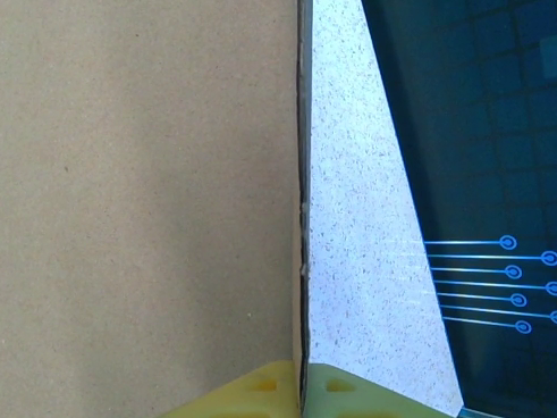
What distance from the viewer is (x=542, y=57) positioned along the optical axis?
37.6 cm

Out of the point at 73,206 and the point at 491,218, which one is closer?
the point at 73,206

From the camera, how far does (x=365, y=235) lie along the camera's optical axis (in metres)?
0.43

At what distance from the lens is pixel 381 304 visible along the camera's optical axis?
0.44 metres

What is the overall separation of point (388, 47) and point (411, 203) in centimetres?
16.8

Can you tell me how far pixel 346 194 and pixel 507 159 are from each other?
0.559 feet

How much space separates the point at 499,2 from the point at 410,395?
0.40 metres

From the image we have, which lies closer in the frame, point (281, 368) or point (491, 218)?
point (281, 368)

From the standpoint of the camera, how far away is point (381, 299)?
44.1 cm

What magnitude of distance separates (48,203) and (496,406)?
0.61 metres

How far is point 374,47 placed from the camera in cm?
46.7

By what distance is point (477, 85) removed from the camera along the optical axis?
42.1 cm

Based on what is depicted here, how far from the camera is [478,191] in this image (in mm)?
463

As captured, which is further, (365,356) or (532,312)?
(532,312)

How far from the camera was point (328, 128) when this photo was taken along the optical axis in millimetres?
391

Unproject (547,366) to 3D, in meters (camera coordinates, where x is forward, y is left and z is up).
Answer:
(0.495, -0.313, -0.183)

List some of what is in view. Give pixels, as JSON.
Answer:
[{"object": "box", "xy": [126, 170]}]

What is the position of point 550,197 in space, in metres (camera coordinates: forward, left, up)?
(0.419, -0.265, 0.012)
